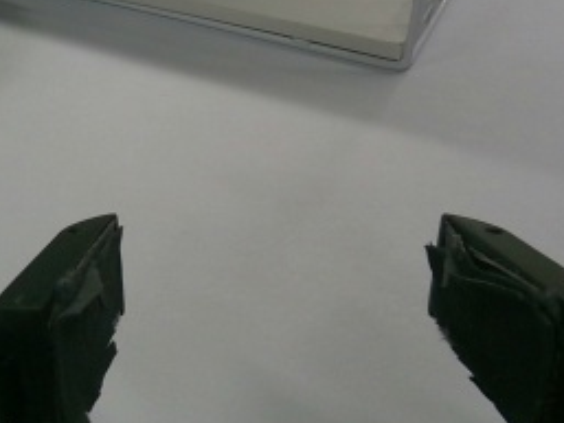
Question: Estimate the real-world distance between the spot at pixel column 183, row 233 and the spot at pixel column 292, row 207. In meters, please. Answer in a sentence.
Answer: The direct distance between the spot at pixel column 183, row 233 and the spot at pixel column 292, row 207 works out to 0.048 m.

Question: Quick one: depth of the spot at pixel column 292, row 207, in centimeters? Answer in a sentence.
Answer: The spot at pixel column 292, row 207 lies at roughly 20.4 cm from the camera.

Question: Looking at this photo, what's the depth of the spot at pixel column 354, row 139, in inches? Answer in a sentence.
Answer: The spot at pixel column 354, row 139 has a depth from the camera of 9.0 in.

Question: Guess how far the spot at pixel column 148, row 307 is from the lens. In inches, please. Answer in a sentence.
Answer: Seen from the camera, the spot at pixel column 148, row 307 lies at a depth of 6.9 in.

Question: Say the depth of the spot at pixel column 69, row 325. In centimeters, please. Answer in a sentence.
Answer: The estimated depth of the spot at pixel column 69, row 325 from the camera is 6.9 cm.

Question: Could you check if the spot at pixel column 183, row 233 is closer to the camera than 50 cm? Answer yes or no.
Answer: Yes.

